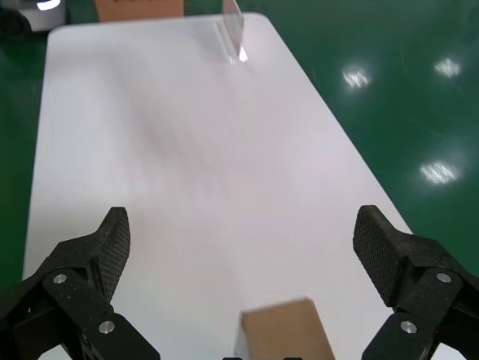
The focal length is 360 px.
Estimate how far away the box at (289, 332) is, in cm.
22.9
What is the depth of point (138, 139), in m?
0.646
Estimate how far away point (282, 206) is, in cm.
54.8
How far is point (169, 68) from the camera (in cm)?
76.9
